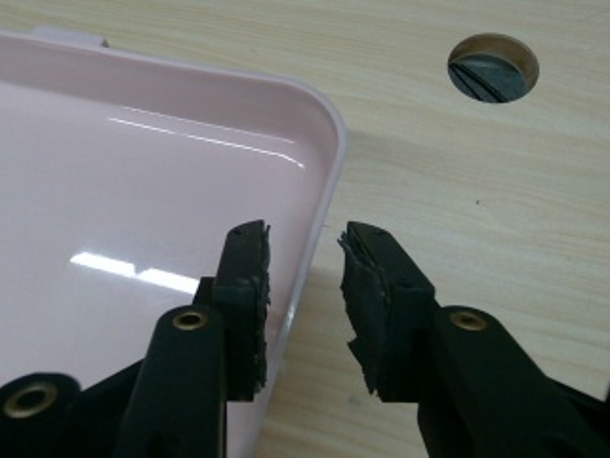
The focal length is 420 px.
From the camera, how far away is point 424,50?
0.26m

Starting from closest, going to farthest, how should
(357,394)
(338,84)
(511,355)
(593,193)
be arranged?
(511,355) → (357,394) → (593,193) → (338,84)

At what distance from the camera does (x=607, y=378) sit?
194 millimetres

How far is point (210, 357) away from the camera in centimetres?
6.1

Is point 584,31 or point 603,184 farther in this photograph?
point 584,31

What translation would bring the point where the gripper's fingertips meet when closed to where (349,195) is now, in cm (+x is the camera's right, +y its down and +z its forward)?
(2.5, -2.5, 11.7)

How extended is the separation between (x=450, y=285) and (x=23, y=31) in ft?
1.09

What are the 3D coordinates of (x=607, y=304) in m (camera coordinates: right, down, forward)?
(0.140, 0.035, 0.205)

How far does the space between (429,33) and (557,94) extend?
81mm

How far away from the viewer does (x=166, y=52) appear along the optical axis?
0.27m

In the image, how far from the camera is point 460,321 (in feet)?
0.24

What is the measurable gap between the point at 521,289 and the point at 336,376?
0.324 feet

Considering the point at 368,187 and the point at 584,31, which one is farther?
the point at 584,31

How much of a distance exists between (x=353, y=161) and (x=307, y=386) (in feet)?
0.40

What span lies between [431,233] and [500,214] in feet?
0.12

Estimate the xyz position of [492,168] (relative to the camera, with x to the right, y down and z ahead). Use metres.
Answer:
(0.100, -0.032, 0.230)

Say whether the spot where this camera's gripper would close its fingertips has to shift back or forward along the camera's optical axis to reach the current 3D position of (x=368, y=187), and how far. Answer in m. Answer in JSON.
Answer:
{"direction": "forward", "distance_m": 0.117}

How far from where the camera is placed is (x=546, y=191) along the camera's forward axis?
0.22 meters

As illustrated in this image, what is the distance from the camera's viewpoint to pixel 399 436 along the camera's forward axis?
0.625 ft

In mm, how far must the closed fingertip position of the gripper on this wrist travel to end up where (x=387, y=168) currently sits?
135

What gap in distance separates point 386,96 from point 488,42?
0.07 m

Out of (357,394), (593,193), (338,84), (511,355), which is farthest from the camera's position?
(338,84)

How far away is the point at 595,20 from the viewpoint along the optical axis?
0.26m

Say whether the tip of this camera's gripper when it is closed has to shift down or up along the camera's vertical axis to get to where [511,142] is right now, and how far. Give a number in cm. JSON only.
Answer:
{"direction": "up", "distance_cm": 5.4}

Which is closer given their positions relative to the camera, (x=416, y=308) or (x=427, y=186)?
(x=416, y=308)

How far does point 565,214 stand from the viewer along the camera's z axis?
0.22m

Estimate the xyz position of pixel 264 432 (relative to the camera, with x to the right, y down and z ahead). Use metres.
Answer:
(-0.020, 0.095, 0.193)
